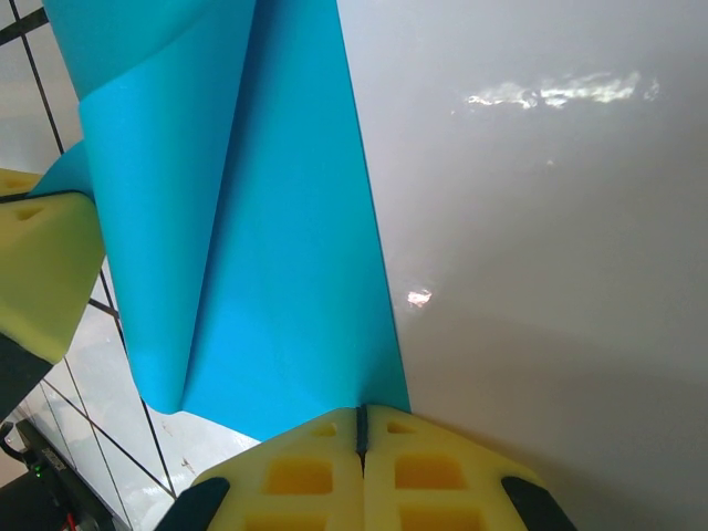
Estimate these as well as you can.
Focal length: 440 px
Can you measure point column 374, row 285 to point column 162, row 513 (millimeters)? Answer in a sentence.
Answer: It's about 234 mm.
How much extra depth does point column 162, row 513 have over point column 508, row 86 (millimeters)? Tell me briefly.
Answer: Something like 184 mm.
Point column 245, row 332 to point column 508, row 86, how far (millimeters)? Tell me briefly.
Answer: Looks like 83 mm.
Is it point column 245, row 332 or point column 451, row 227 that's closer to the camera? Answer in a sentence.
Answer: That would be point column 451, row 227.
